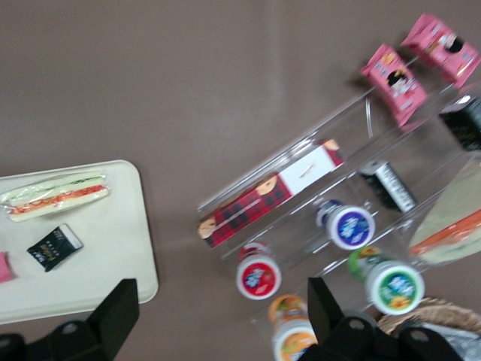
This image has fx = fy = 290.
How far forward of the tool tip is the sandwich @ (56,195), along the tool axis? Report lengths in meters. About 0.304 meters
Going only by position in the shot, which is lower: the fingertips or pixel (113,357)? Pixel (113,357)
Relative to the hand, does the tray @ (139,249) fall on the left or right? Left
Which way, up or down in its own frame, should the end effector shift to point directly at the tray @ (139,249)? Down
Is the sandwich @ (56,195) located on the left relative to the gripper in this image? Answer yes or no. Yes
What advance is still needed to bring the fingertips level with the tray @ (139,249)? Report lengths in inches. About 14.4 inches
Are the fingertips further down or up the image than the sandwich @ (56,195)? Down
